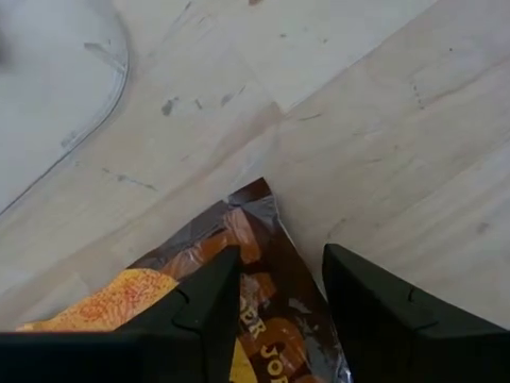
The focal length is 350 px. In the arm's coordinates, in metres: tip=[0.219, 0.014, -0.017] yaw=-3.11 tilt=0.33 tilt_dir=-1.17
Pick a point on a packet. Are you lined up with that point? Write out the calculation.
Packet: at (261, 197)
Spot straight below the gripper: (280, 255)
Gap right in the picture ~ -0.004 m
Gap up in the picture ~ 0.018 m
Picture right, in the arm's axes = (cos(yaw), sin(yaw)) = (cos(-3.11), sin(-3.11)) = (-1.000, -0.032)
Picture up, in the arm's axes = (-sin(yaw), cos(yaw)) = (0.032, -1.000)
Move = gap right * picture right + gap up * picture up = -0.004 * (-1.000, -0.032) + 0.018 * (0.032, -1.000) = (0.005, -0.018) m
Goal = tip + move = (0.219, 0.014) + (0.005, -0.018) = (0.224, -0.004) m
Distance to move = sqrt(0.005**2 + (-0.018)**2) = 0.019 m
Lined up (within 0.02 m)? 0.019 < 0.02, so yes
